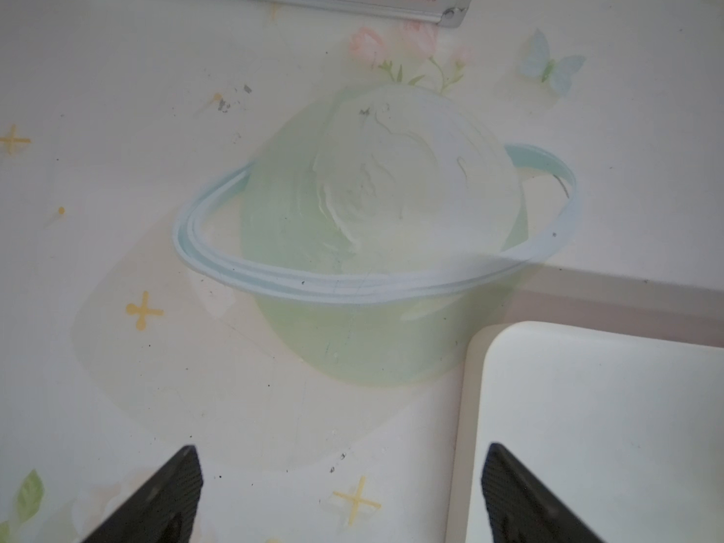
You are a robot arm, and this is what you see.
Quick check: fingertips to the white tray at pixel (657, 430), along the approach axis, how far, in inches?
Something like 3.8 inches.

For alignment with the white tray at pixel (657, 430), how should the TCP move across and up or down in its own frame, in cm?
Move the gripper 21.6 centimeters right and 10.2 centimeters down.

